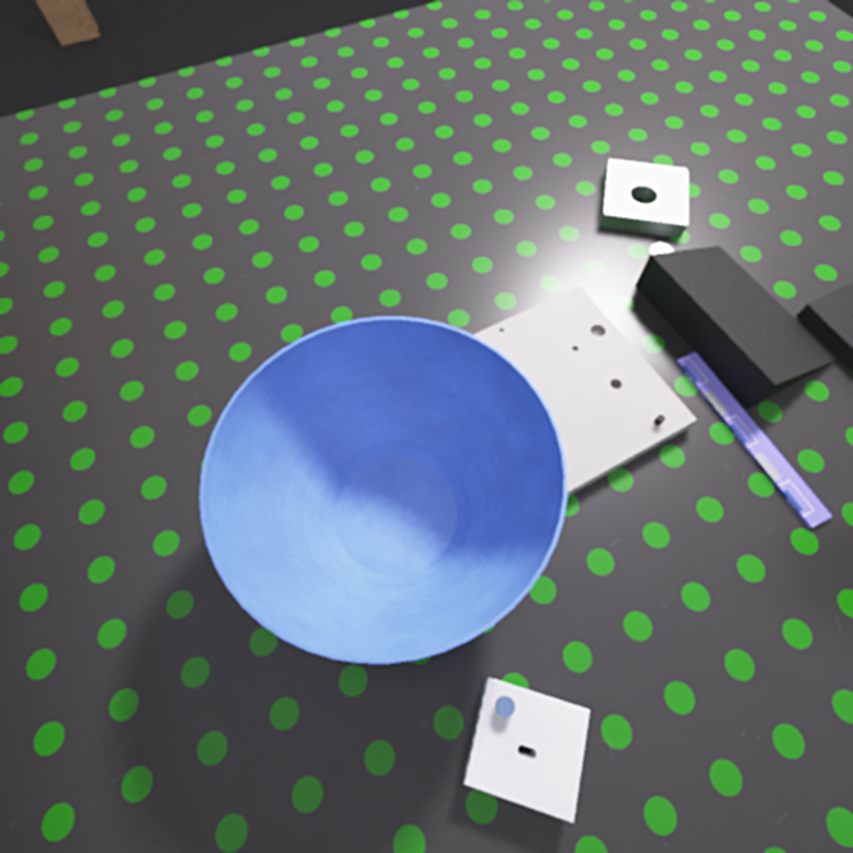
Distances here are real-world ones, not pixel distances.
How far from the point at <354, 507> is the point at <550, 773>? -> 21 cm
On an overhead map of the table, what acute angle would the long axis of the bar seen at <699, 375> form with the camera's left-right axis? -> 65 deg
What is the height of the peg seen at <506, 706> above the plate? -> 1 cm
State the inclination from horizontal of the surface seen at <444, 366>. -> 68 deg
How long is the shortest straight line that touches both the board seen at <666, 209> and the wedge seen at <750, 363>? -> 3 cm
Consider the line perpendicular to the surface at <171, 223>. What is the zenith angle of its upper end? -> 0 deg
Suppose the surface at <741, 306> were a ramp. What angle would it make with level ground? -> 22 deg
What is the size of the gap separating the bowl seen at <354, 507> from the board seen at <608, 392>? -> 4 cm
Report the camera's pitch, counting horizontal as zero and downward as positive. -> 64 deg
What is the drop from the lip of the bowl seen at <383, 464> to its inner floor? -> 10 cm
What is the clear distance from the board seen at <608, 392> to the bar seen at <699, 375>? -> 3 cm
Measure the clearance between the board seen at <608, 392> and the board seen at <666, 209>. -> 9 cm
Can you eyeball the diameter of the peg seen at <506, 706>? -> 1 cm
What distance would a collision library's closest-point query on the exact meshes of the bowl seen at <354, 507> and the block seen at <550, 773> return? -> 5 cm
